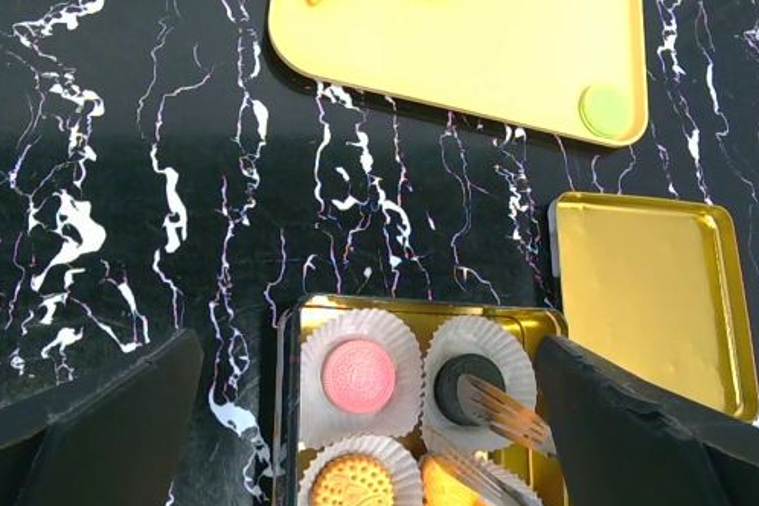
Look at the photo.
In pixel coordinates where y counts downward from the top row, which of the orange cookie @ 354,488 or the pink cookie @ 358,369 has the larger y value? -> the orange cookie
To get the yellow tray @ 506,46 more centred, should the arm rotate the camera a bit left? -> no
